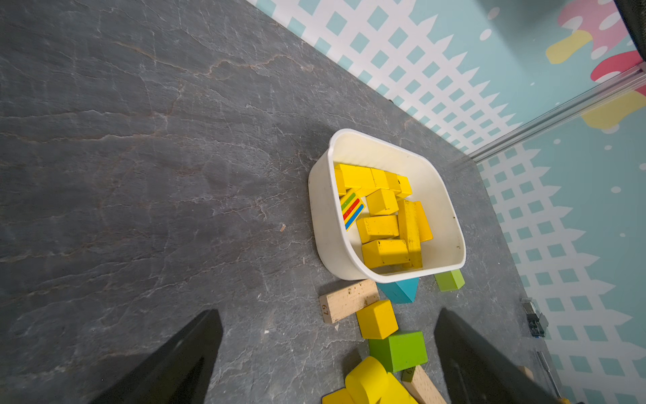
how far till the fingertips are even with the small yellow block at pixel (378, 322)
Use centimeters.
~9.0 centimeters

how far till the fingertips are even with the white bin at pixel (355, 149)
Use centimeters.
~22.7 centimeters

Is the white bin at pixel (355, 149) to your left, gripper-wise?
no

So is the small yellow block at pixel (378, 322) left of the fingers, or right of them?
right

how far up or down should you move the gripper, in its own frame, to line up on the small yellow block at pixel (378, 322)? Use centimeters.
down: 12.4 centimeters

